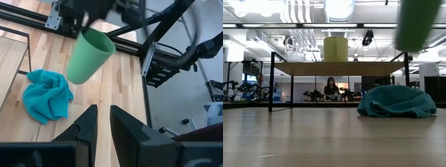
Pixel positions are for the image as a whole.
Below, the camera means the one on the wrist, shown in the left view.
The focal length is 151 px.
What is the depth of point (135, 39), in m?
0.767
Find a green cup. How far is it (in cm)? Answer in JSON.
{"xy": [87, 55], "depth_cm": 30.6}
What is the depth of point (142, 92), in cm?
61.5
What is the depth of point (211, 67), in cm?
245.2
